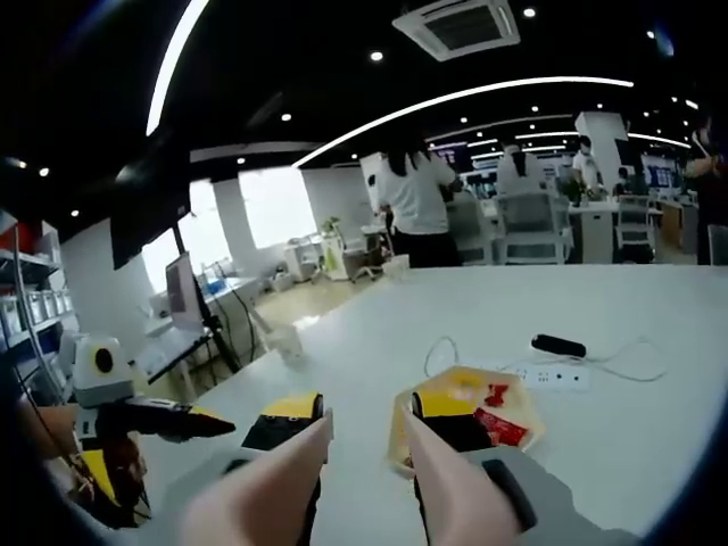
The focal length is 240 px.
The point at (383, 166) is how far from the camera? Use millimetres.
1340 millimetres
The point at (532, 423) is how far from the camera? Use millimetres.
209 millimetres
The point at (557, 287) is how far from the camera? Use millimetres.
540 millimetres
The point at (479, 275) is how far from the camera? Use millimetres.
793 millimetres
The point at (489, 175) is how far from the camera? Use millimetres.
4785 millimetres
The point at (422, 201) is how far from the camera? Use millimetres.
1310 millimetres
